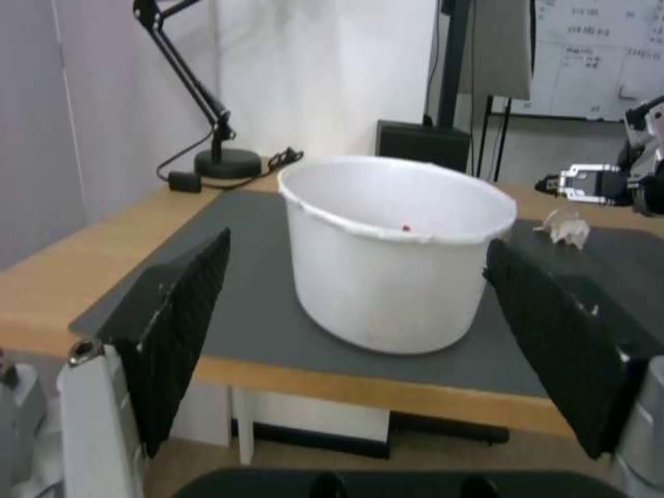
1. Please tell me the depth of the bowl seen at (394,256) as seen from the camera. Give it in millimeters.
about 246 mm
2. For the log: distance between the bowl seen at (394,256) and the surface at (604,106) in millimeters?
about 3367 mm
3. For the surface at (604,106) and the surface at (265,255), how much farther from the camera is the first in millimeters?
about 2255 mm
4. which of the surface at (506,454) and the surface at (622,24) does the camera see from farther away
the surface at (622,24)
